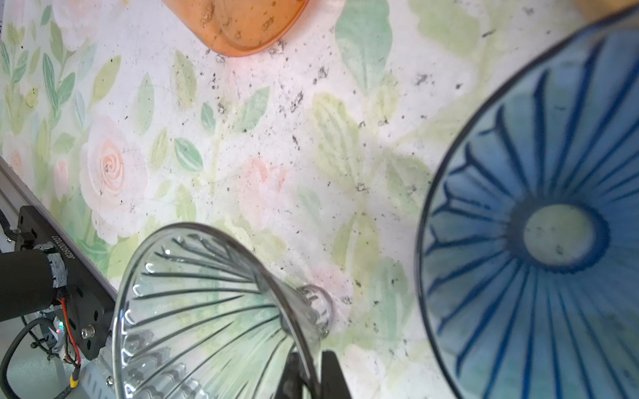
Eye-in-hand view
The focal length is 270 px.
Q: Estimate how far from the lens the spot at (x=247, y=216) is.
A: About 18.7cm.
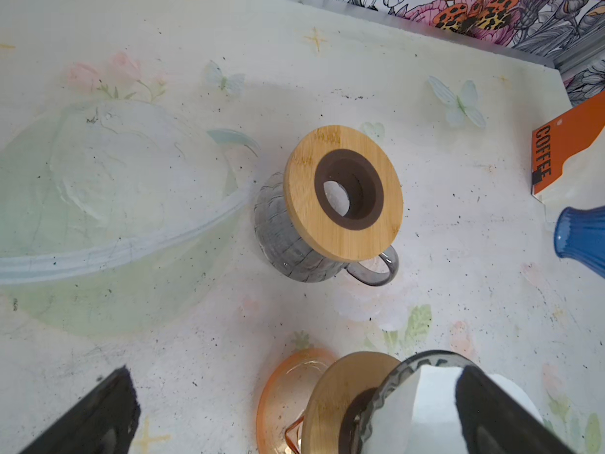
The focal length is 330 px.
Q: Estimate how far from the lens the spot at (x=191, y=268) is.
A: About 29.3cm.
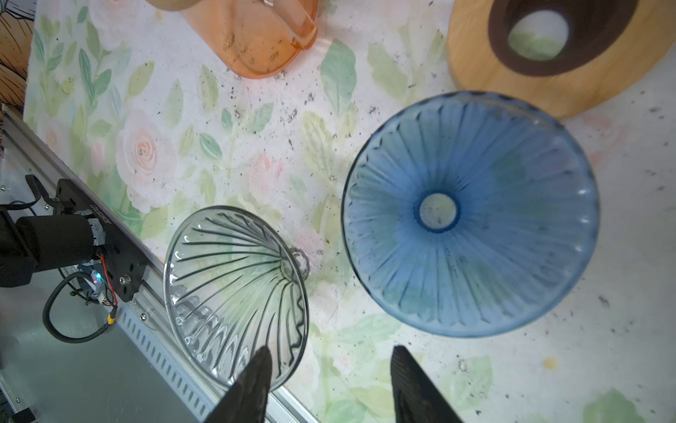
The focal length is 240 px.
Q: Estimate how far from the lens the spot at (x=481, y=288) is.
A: About 11.1cm.
